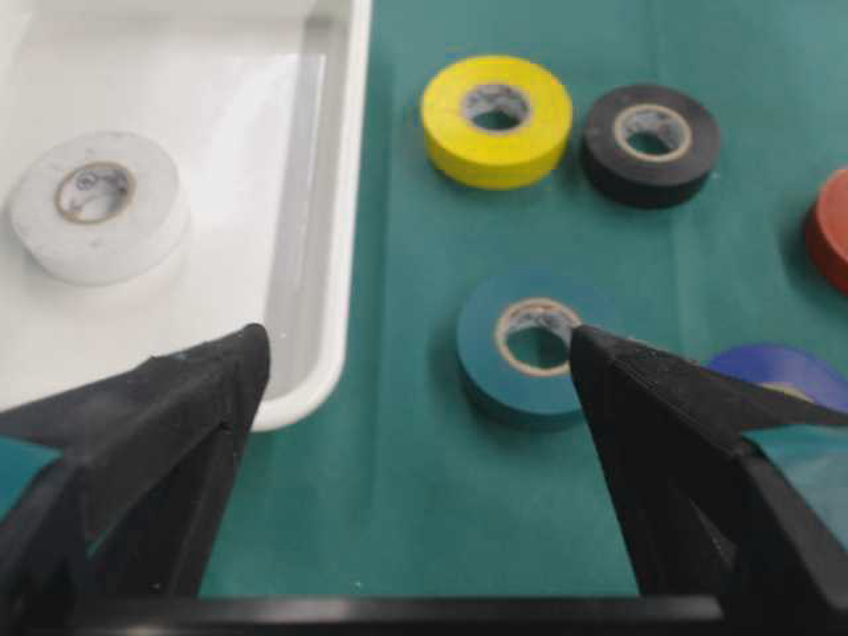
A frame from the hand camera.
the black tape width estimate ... 63 millimeters
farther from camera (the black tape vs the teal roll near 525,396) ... The black tape
